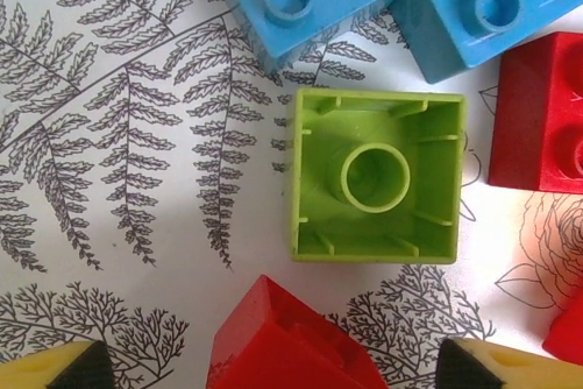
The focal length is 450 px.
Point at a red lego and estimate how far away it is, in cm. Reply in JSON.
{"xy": [564, 104], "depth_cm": 8.9}
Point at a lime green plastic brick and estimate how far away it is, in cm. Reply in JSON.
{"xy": [378, 154], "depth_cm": 9.1}
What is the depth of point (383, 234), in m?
0.101
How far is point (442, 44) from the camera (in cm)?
9.1
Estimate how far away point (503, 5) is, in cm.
8.5
